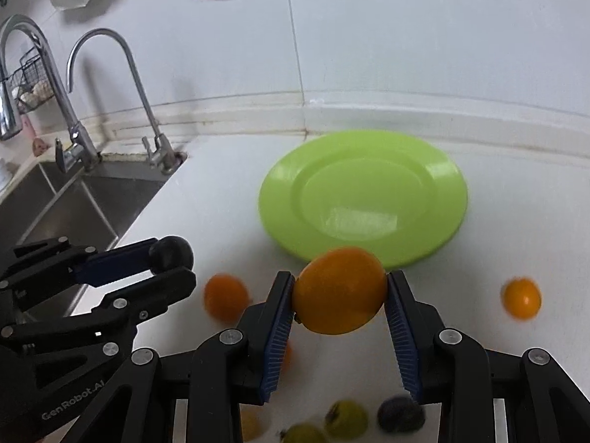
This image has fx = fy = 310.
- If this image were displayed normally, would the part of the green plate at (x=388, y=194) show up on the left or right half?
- right
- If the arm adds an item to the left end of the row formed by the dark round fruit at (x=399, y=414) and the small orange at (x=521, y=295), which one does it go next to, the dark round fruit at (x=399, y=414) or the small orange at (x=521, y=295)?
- the dark round fruit
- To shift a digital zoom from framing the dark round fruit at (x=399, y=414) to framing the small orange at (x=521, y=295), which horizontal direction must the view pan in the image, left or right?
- right
